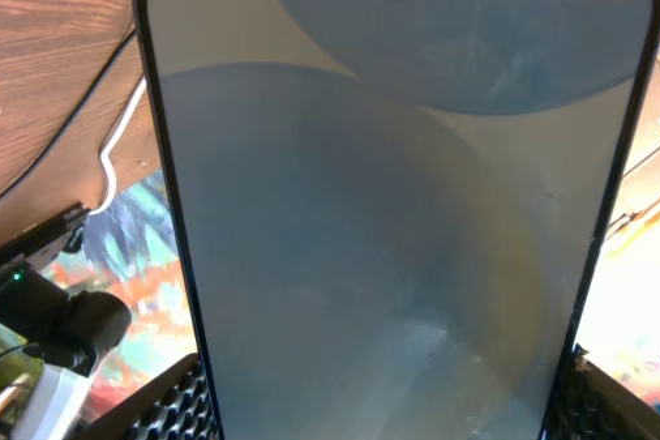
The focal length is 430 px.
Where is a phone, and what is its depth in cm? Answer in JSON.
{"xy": [395, 124], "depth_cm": 6.3}
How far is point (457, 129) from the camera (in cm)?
6.3
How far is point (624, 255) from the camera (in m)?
1.017
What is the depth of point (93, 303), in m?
0.483
